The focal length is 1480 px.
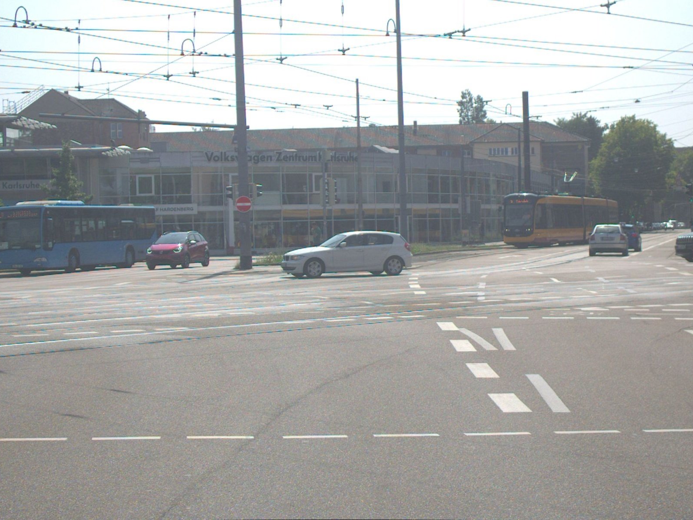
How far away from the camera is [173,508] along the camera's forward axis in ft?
27.4

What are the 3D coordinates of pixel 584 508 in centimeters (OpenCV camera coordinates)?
(134, 138, 835)

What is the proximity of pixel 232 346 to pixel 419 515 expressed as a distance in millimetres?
11166

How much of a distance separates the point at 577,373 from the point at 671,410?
3.13m

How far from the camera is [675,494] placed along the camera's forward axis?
28.9ft

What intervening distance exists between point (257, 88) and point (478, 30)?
24.8 m

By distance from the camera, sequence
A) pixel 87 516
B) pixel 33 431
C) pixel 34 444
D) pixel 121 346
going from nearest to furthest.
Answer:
pixel 87 516, pixel 34 444, pixel 33 431, pixel 121 346

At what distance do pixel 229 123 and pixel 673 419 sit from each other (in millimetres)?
44480

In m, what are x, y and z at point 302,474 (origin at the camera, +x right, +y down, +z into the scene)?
(-0.29, 1.37, 9.54)

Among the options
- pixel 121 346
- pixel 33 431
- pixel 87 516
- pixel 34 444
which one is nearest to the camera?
pixel 87 516

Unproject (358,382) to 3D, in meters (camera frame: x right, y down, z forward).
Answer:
(0.13, 1.25, 15.34)

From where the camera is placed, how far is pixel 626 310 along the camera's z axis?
25.5m

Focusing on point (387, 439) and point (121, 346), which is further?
point (121, 346)

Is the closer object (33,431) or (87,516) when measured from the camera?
(87,516)

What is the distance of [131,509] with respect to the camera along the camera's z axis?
8.26 m

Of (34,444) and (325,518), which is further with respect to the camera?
(34,444)

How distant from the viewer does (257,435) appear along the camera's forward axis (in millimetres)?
11438

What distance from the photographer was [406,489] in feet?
29.4

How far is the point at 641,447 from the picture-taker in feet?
35.2

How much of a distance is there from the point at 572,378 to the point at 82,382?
5.08 metres

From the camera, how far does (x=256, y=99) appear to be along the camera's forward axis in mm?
55426

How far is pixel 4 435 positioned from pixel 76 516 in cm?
349

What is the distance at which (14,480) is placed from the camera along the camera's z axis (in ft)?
30.2
